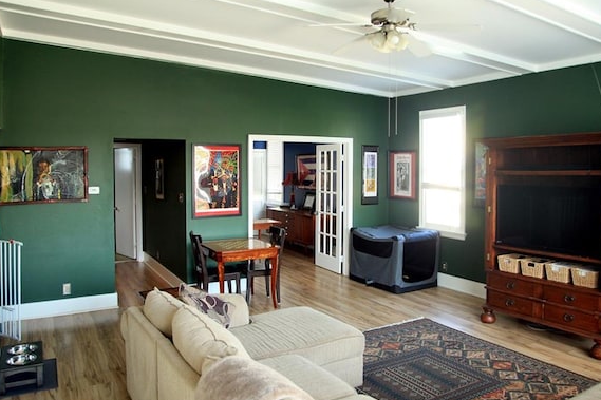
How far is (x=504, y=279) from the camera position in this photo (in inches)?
191

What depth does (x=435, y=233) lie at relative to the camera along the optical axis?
653 cm

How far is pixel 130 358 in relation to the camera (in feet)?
10.7

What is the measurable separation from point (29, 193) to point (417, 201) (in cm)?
485

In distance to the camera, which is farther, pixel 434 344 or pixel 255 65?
pixel 255 65

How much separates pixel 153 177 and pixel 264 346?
496cm

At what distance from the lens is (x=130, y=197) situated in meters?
8.23

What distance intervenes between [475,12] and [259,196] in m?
7.60

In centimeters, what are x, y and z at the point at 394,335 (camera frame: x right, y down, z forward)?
(90, 129, 462)

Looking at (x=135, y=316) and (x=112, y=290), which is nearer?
(x=135, y=316)

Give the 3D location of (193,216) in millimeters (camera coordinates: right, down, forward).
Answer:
(-1309, 208, 6015)

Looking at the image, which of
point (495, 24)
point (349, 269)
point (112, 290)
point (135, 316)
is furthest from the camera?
point (349, 269)

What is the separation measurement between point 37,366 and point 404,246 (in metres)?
4.43

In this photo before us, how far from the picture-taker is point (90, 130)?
5337 mm

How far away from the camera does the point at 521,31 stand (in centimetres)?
407

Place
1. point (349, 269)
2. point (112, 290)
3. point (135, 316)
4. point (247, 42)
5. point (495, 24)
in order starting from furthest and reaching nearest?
point (349, 269), point (112, 290), point (247, 42), point (495, 24), point (135, 316)

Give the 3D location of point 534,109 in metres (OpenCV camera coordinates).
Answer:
(2.63, -1.02, 5.40)

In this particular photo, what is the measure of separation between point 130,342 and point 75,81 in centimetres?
323

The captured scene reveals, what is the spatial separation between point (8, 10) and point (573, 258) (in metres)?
5.19

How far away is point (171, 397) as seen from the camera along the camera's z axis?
2.40 meters

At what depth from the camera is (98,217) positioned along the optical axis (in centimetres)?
541

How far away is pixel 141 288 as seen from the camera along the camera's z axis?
6444 mm
